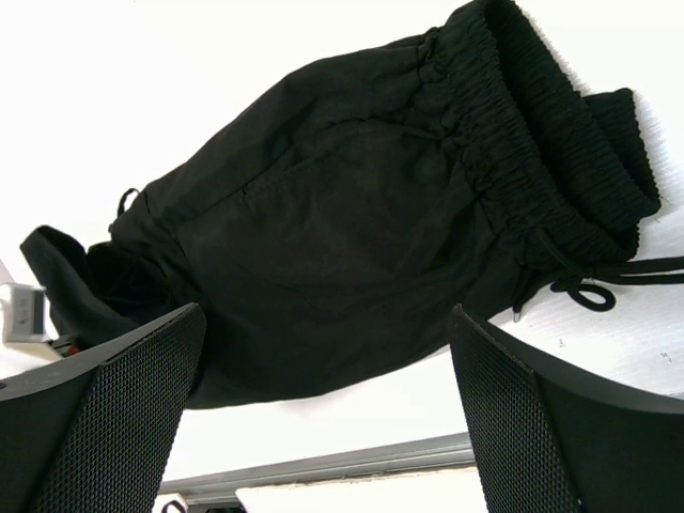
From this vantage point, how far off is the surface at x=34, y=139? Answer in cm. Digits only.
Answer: 58.0
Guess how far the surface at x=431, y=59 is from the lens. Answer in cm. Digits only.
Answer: 21.3
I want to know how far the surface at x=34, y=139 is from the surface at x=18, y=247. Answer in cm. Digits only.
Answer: 28.9
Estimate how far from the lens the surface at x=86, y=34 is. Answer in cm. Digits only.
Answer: 43.4
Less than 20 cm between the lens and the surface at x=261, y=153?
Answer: No
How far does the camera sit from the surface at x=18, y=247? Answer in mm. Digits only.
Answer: 766
